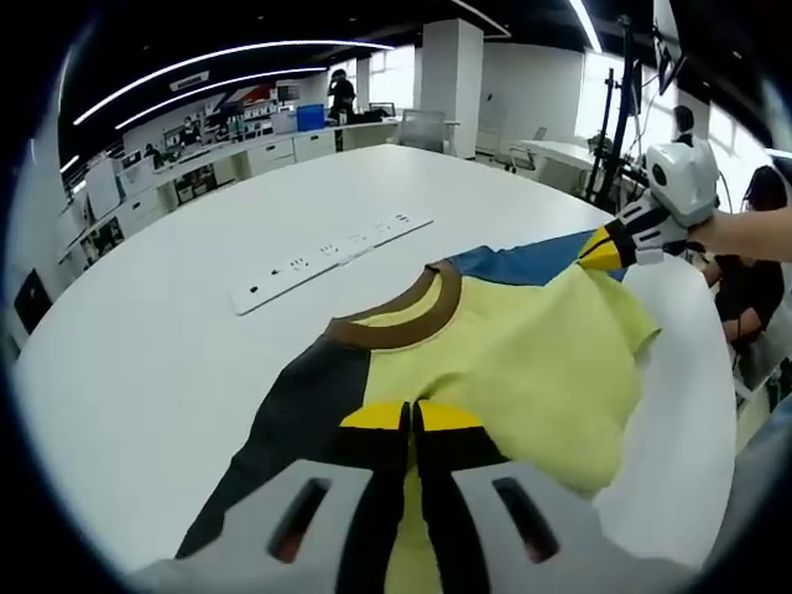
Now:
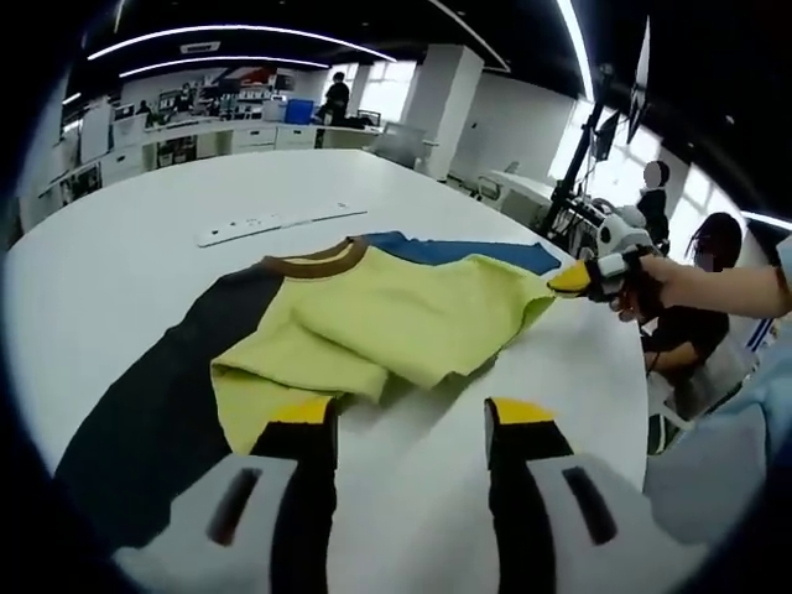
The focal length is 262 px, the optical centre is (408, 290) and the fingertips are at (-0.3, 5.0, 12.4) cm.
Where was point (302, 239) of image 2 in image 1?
[370, 280]
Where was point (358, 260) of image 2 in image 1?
[456, 301]
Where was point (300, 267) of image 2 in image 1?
[387, 331]
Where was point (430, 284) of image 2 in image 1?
[547, 316]
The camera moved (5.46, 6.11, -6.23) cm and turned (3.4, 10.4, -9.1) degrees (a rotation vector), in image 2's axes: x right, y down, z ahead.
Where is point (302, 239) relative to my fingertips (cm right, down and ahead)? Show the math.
Match in image 1: (370, 280)
Lens distortion: too large to triangulate
Depth ≈ 32.1 cm
Right of the camera ≈ -14.0 cm
Down from the camera ≈ -6.7 cm
From the fingertips = (right, down, depth) − fingertips = (-14.0, -6.7, 32.1) − (-0.3, 5.0, 12.4) = (-13.7, -11.7, 19.7) cm
Would closing now pinch that exact spot? no
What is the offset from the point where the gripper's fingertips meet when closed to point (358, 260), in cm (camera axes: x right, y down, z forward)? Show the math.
Match in image 1: (456, 301)
Lens distortion: small
With the camera's turn undone = (456, 301) rotated by (-3.4, -10.4, 9.1) degrees = (405, 320)
Parallax in y = 320 − 260 = 60 px
Pixels from centre = 320 − 290 = 30 px
Depth = (focal length × move down − pixels from centre × move ahead) / parallax = (262 × 6.11 − 30 × (-6.23)) / 60 = (1600.82 − (-186.9)) / 60 = 1787.72 / 60 = 29.8 cm
Right of the camera = (x − centre x) × depth / focal length = (358 − 408) × 29.8 / 262 = -5.7 cm
Down from the camera = (y − centre y) × depth / focal length = (260 − 290) × 29.8 / 262 = -3.4 cm
From the fingertips = (right, down, depth) − fingertips = (-5.7, -3.4, 29.8) − (-0.3, 5.0, 12.4) = (-5.4, -8.4, 17.4) cm
Would closing now pinch that exact spot? no
